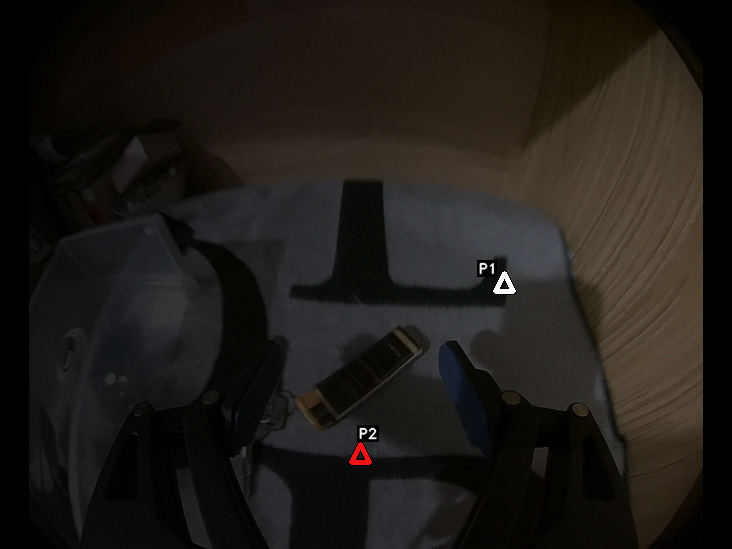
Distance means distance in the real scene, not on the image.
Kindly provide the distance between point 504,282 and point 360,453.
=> 6.5 inches
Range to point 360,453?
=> 4.7 inches
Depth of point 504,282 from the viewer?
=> 7.4 inches
